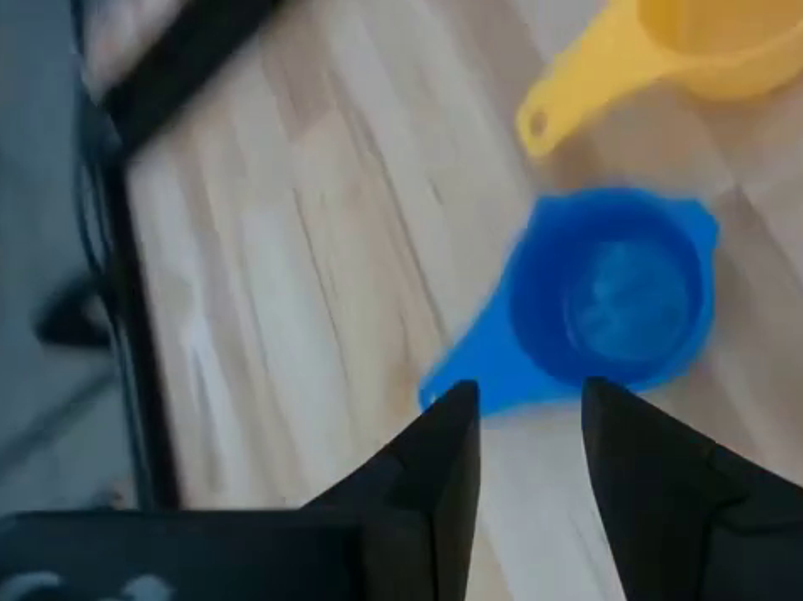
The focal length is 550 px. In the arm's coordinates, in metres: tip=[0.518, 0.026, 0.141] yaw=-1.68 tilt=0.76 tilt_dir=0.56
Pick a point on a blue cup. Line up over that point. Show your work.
Blue cup: at (598, 309)
Where the gripper would land: (675, 415)
Error right in the picture ≈ -0.028 m
Error up in the picture ≈ 0.048 m
Picture right, in the arm's axes = (cos(yaw), sin(yaw)) = (cos(-1.68), sin(-1.68)) = (-0.109, -0.994)
Picture up, in the arm's axes = (-sin(yaw), cos(yaw)) = (0.994, -0.109)
Move = error right × picture right + error up × picture up = -0.028 × (-0.109, -0.994) + 0.048 × (0.994, -0.109) = (0.051, 0.023) m
Goal = tip + move = (0.518, 0.026) + (0.051, 0.023) = (0.569, 0.049) m
Length of the move = √(0.051² + 0.023²) = 0.056 m
Lined up before moving (within 0.02 m)? 0.056 ≥ 0.02, so no
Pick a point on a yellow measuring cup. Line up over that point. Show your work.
Yellow measuring cup: at (635, 36)
Where the gripper would land: (675, 415)
Error right in the picture ≈ 0.008 m (measured parallel to the ground, though from here the point appears left of the landing spot)
Error up in the picture ≈ 0.144 m
Picture right, in the arm's axes = (cos(yaw), sin(yaw)) = (cos(-1.68), sin(-1.68)) = (-0.109, -0.994)
Picture up, in the arm's axes = (-sin(yaw), cos(yaw)) = (0.994, -0.109)
Move = error right × picture right + error up × picture up = 0.008 × (-0.109, -0.994) + 0.144 × (0.994, -0.109) = (0.142, -0.024) m
Goal = tip + move = (0.518, 0.026) + (0.142, -0.024) = (0.660, 0.002) m
Length of the move = √(0.142² + (-0.024)²) = 0.144 m
Lined up before moving (within 0.02 m)? 0.144 ≥ 0.02, so no
